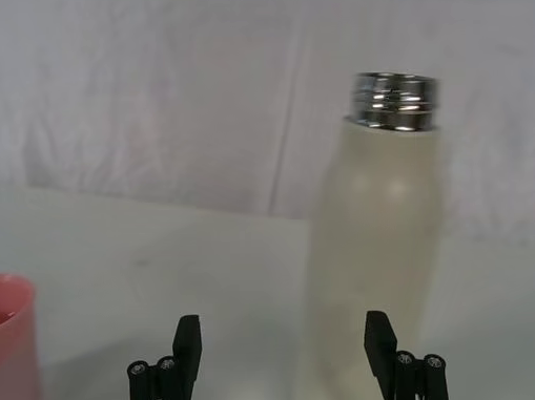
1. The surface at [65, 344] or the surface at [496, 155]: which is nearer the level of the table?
the surface at [65, 344]
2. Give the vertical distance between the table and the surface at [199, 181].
0.022 meters
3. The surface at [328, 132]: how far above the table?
0.117 meters
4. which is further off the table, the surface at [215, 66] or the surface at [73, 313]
the surface at [215, 66]
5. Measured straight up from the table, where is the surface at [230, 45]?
0.229 meters
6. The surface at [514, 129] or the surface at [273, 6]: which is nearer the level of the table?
the surface at [514, 129]
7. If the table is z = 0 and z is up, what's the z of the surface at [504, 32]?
0.261 meters
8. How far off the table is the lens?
0.240 meters
